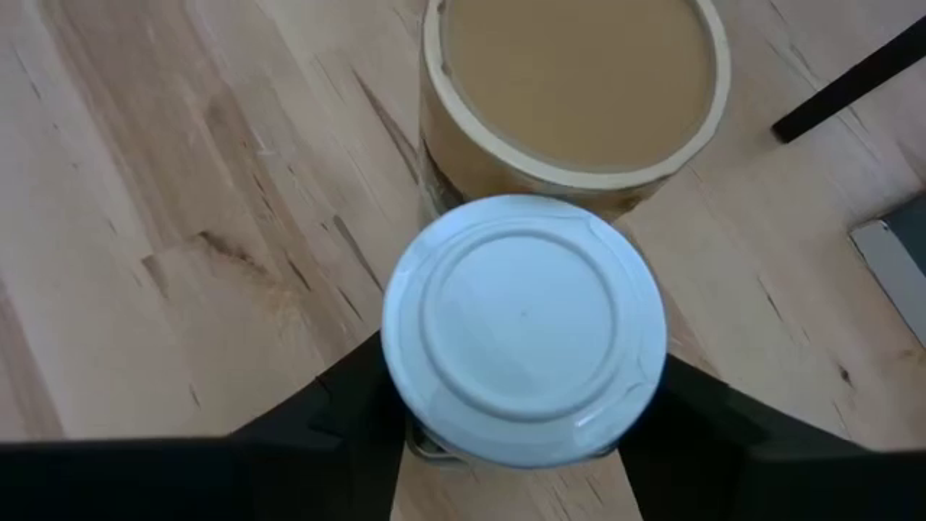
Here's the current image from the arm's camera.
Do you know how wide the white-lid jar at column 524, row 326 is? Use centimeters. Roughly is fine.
4 cm.
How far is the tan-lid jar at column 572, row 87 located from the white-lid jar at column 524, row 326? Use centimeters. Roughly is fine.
5 cm.
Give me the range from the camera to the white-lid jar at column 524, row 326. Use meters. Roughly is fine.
0.07 m.
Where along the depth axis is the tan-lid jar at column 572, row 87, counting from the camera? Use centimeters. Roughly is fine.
9 cm.
